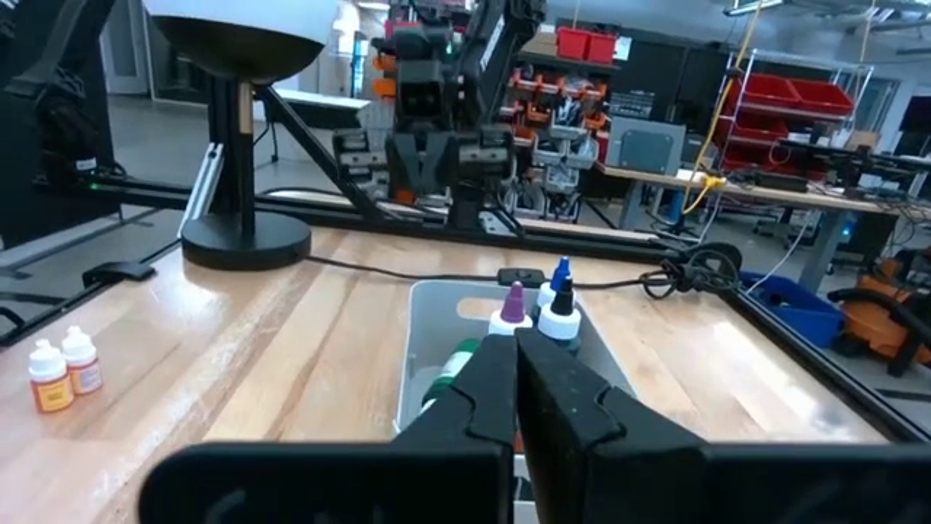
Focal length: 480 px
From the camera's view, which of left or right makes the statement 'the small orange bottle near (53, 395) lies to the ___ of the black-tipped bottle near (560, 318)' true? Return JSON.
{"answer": "left"}
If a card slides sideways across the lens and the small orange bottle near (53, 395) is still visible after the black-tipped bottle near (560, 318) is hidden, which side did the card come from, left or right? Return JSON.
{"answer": "right"}
